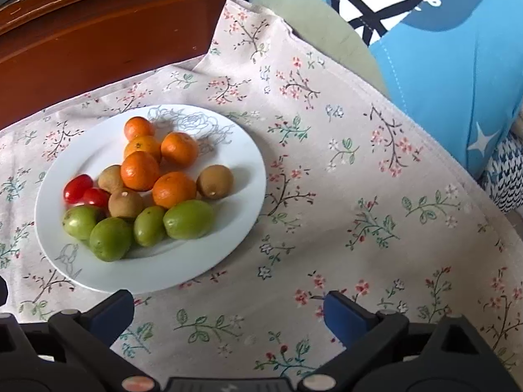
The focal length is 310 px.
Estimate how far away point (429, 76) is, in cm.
14.5
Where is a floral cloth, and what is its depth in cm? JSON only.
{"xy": [368, 211], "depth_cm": 22.7}
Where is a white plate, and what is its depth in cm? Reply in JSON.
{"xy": [171, 263], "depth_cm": 21.2}
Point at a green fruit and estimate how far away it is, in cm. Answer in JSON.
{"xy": [189, 220], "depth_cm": 21.1}
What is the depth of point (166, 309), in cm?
20.2
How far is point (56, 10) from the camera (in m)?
0.237
